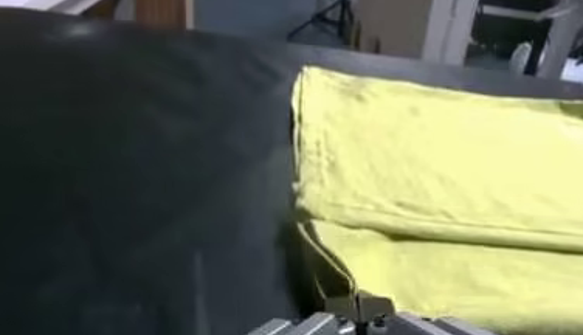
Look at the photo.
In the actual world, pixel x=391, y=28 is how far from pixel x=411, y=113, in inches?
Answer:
about 41.7 inches
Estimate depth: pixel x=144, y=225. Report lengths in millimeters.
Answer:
about 282 millimeters
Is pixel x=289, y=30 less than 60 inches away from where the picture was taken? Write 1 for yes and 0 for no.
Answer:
0
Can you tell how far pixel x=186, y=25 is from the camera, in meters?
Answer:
about 1.060 meters
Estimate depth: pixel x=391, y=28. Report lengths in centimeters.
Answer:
about 142.9 centimeters
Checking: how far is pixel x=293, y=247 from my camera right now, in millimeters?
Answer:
about 277 millimeters
